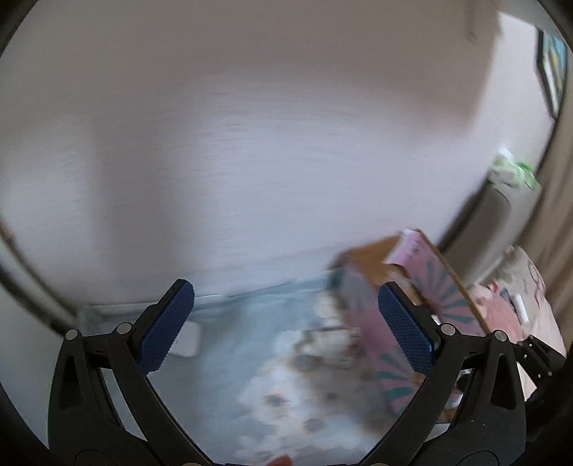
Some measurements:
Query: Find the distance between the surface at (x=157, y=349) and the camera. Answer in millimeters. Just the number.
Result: 67
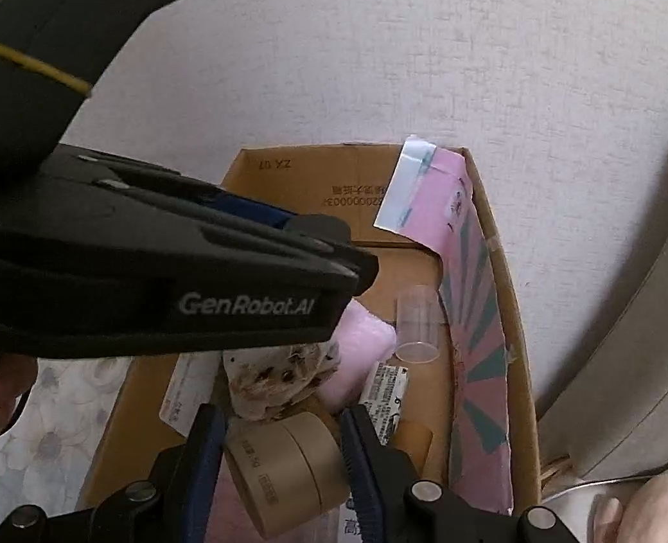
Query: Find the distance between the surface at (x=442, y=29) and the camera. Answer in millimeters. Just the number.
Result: 213
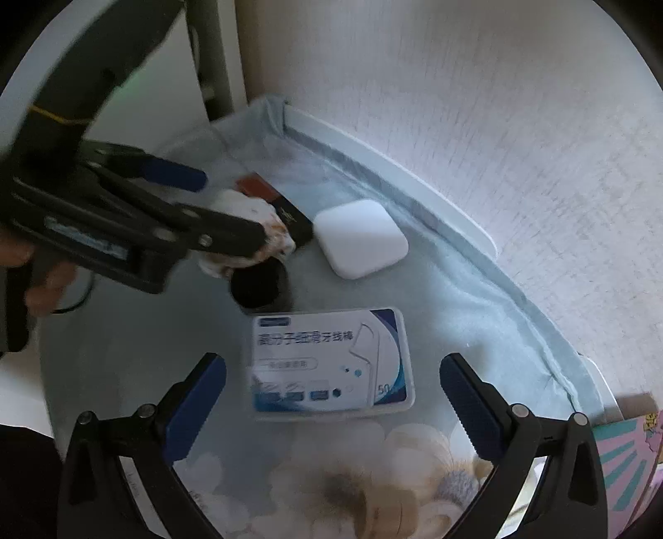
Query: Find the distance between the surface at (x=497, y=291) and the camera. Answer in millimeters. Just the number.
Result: 164
